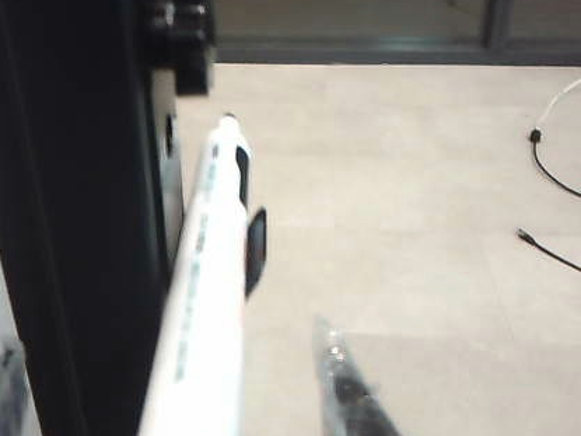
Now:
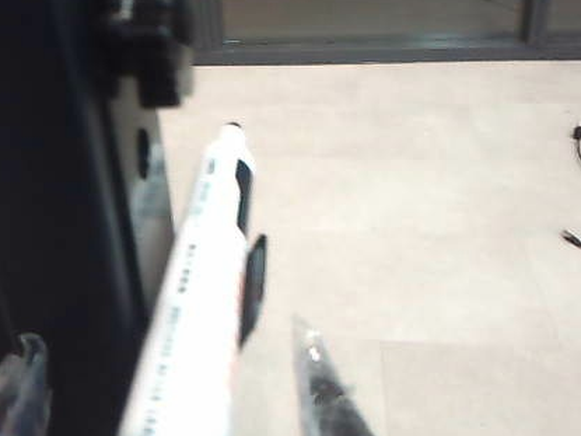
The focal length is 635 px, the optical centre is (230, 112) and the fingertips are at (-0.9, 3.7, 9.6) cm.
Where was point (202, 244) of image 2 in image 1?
[212, 214]
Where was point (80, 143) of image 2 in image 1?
[129, 122]
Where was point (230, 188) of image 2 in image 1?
[232, 169]
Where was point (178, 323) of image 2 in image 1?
[198, 276]
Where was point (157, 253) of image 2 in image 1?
[173, 221]
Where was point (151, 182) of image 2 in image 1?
[169, 162]
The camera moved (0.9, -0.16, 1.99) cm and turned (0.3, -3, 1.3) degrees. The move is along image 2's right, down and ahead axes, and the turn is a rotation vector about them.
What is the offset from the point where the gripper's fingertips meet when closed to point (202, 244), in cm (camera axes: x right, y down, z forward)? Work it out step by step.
Match in image 1: (212, 214)
Lens distortion: small
Without the rotation = (212, 214) rotated by (-0.3, 3, -1.3) degrees = (248, 217)
Parallax in x = 248 - 202 = 46 px
Pixels from centre = 248 - 230 = 18 px
Depth = (focal length · move right - pixels from centre · move ahead) / parallax = (635 · 0.9 - 18 · 1.99) / 46 = (571.5 - 35.82) / 46 = 535.68 / 46 = 11.6 cm
Right of the camera = (x - centre x) · depth / focal length = (202 - 230) · 11.6 / 635 = -0.5 cm
Down from the camera = (y - centre y) · depth / focal length = (244 - 112) · 11.6 / 635 = 2.4 cm
Offset = (right, down, depth) - fingertips = (-0.5, 2.4, 11.6) - (-0.9, 3.7, 9.6) = (0.4, -1.3, 2.0) cm
Between the fingers? no
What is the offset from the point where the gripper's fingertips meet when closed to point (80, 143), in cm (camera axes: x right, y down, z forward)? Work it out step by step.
Match in image 1: (129, 122)
Lens distortion: small
Without the rotation = (129, 122) rotated by (-0.3, 3, -1.3) degrees = (163, 127)
Parallax in x = 163 - 80 = 83 px
Pixels from centre = 163 - 230 = -67 px
Depth = (focal length · move right - pixels from centre · move ahead) / parallax = (635 · 0.9 - (-67) · 1.99) / 83 = (571.5 - (-133.33)) / 83 = 704.83 / 83 = 8.5 cm
Right of the camera = (x - centre x) · depth / focal length = (80 - 230) · 8.5 / 635 = -2.0 cm
Down from the camera = (y - centre y) · depth / focal length = (143 - 112) · 8.5 / 635 = 0.4 cm
Offset = (right, down, depth) - fingertips = (-2.0, 0.4, 8.5) - (-0.9, 3.7, 9.6) = (-1.1, -3.3, -1.1) cm
Between the fingers? no
